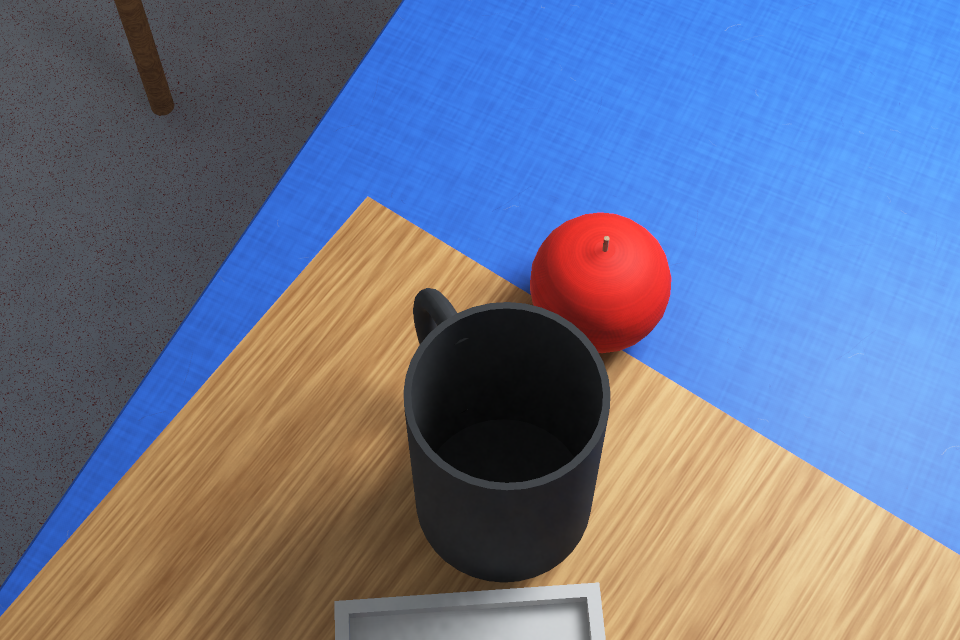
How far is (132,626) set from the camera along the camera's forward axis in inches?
25.24

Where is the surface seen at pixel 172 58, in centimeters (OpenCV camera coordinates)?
(-38.0, -32.3, 178.1)

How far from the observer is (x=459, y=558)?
63.7cm

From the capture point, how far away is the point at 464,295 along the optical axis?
0.719m

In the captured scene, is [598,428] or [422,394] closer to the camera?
[598,428]

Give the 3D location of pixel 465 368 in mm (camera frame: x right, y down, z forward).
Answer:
(-6, 21, 625)

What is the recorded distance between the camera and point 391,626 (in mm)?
638

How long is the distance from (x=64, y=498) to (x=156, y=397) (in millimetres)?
64

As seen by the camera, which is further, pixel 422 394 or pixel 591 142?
pixel 591 142

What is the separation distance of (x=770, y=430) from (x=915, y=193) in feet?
0.525

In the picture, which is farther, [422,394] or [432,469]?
[422,394]

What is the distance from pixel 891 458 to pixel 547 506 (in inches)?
7.75

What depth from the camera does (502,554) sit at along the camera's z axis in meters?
0.616

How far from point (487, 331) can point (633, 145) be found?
20.3cm

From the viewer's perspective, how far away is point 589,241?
663 mm

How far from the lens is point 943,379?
69.7 cm

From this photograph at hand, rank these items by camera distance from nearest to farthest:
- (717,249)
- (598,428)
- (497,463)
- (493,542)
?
(598,428) → (493,542) → (497,463) → (717,249)

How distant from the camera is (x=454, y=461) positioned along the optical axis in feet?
2.209

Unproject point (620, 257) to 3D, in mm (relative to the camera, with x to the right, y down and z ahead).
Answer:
(64, -29, 659)

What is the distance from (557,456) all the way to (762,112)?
23.1cm

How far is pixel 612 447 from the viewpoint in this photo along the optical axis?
26.80 inches

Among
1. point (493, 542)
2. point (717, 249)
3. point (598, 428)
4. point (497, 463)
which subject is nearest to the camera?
point (598, 428)

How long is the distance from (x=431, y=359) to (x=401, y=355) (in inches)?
4.49
